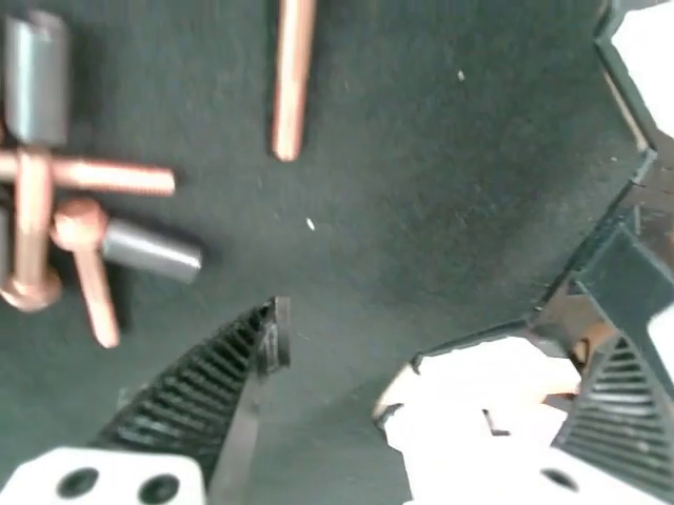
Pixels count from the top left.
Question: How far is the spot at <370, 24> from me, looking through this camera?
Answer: About 15.2 centimeters.

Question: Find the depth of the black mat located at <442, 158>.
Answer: The black mat located at <442, 158> sits about 18.0 centimeters away.

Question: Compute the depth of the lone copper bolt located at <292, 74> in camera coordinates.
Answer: The camera is 15.8 centimeters from the lone copper bolt located at <292, 74>.

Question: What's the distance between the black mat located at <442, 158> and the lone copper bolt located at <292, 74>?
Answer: The distance is about 6.4 centimeters.

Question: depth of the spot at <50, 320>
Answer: Roughly 21.3 centimeters.

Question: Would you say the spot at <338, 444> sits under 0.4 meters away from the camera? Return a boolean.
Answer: True

